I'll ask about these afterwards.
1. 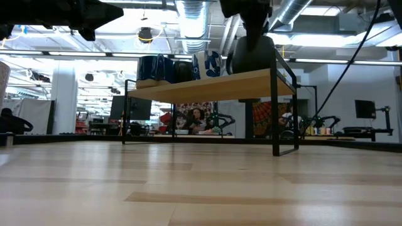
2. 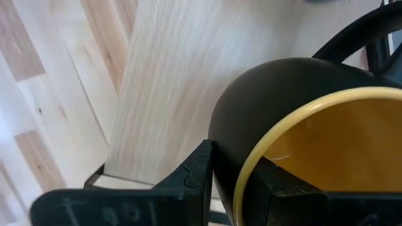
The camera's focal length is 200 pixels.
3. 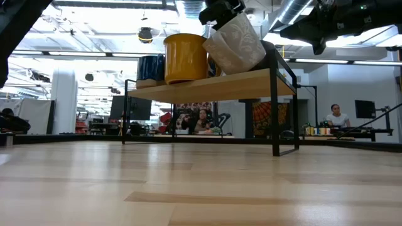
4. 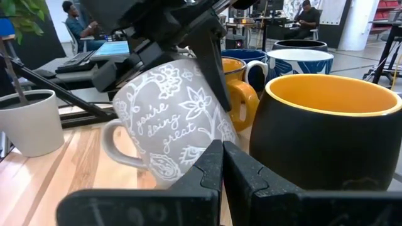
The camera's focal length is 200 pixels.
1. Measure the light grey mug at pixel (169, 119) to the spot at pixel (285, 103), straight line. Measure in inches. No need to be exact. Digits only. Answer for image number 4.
3
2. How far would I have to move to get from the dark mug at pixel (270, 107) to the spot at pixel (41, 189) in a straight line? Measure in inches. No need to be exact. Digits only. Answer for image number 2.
15
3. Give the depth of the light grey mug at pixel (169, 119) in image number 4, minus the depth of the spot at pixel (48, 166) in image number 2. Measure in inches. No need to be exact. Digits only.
-5
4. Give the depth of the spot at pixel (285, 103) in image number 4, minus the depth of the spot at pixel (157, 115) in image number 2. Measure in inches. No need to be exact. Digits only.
-1
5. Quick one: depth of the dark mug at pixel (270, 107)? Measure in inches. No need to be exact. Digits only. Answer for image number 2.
3
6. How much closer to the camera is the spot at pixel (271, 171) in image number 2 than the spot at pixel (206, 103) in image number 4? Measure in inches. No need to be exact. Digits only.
4
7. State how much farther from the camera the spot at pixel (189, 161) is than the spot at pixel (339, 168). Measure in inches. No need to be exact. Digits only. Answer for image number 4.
2
